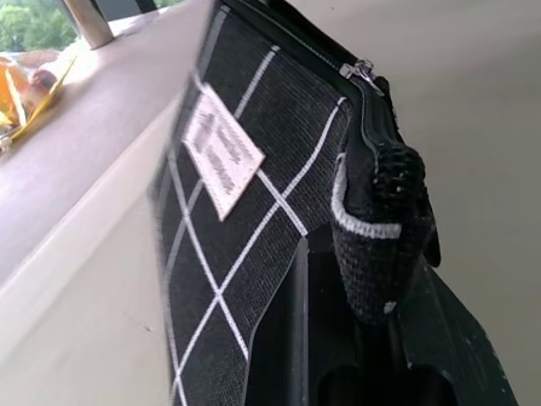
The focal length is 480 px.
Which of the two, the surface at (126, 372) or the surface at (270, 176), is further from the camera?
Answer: the surface at (126, 372)
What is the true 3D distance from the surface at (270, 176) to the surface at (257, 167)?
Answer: 9mm
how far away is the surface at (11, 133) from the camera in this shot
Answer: 432mm
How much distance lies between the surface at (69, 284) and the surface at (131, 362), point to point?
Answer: 71mm
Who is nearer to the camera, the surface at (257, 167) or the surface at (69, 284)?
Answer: the surface at (257, 167)
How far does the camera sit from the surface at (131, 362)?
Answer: 167mm
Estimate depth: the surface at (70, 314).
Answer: 203mm
